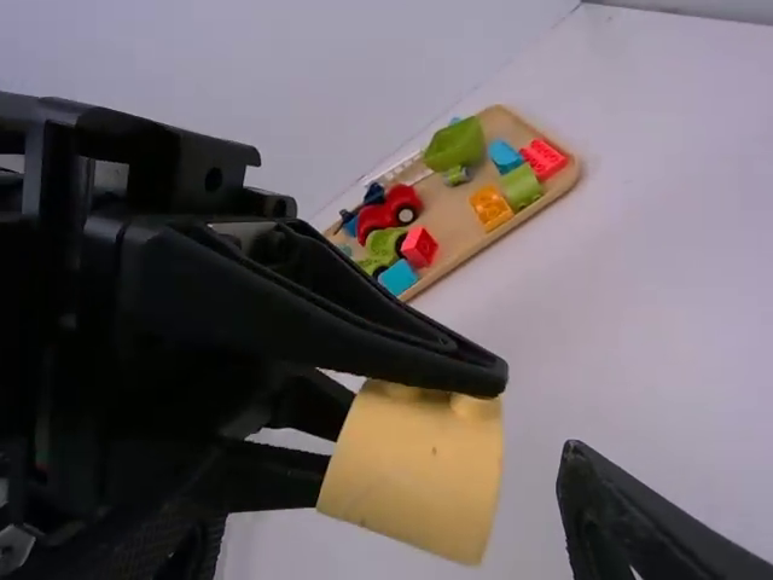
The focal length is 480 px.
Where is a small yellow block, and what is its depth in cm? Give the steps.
Position in the image: (492, 210)
Endpoints: (477, 214), (504, 198)
Size in the image = sqrt((504 - 477)^2 + (214 - 198)^2) = 31 px
True size: about 3.1 cm
Depth = focal length * true size / size in the image = 480 * 3.1 / 31 = 48.0 cm
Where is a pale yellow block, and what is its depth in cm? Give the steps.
Position in the image: (414, 471)
Endpoints: (339, 440), (498, 486)
Size in the image = sqrt((498 - 339)^2 + (486 - 440)^2) = 166 px
True size: about 3.1 cm
Depth = focal length * true size / size in the image = 480 * 3.1 / 166 = 9.0 cm
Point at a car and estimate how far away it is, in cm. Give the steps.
Position in the image: (401, 208)
Endpoints: (356, 227), (418, 196)
Size in the image = sqrt((418 - 356)^2 + (227 - 196)^2) = 69 px
True size: about 8.9 cm
Depth = focal length * true size / size in the image = 480 * 8.9 / 69 = 61.9 cm
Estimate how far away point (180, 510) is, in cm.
7.4
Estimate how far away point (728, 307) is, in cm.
29.1
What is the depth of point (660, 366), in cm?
29.4
